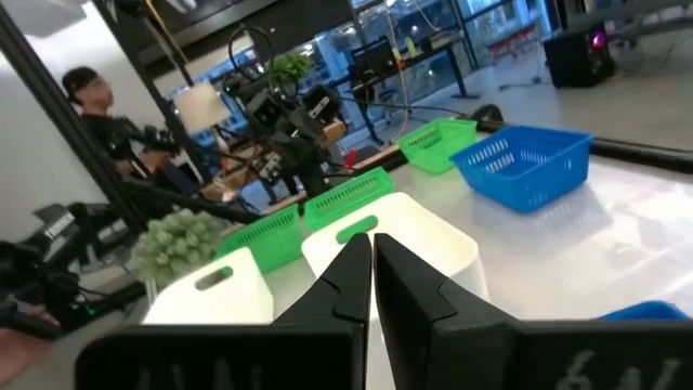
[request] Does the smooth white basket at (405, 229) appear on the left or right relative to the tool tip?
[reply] Easy: right.
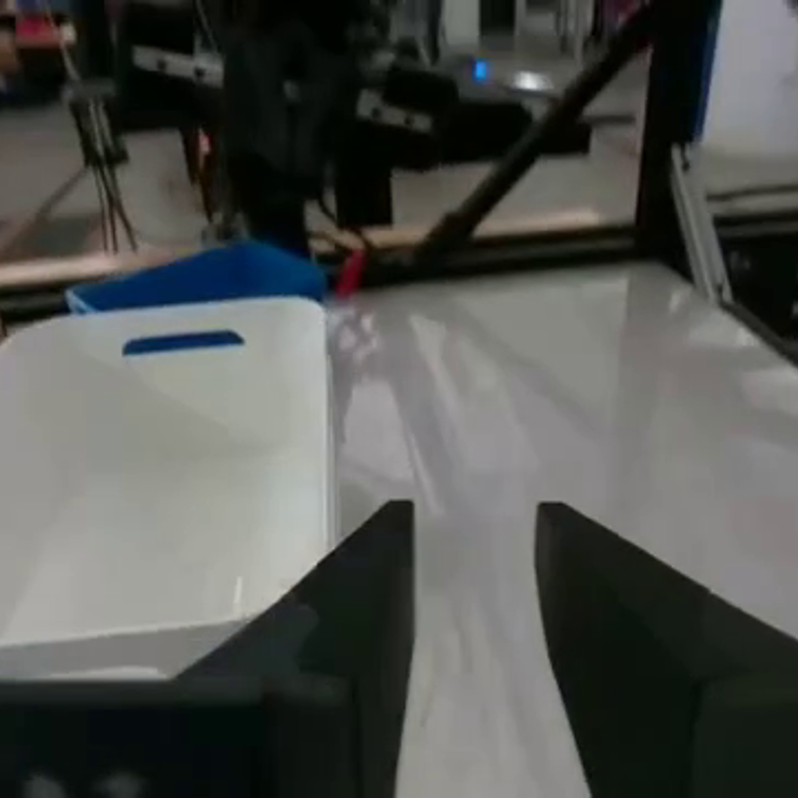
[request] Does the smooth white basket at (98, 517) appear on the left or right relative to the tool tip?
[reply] Easy: left.
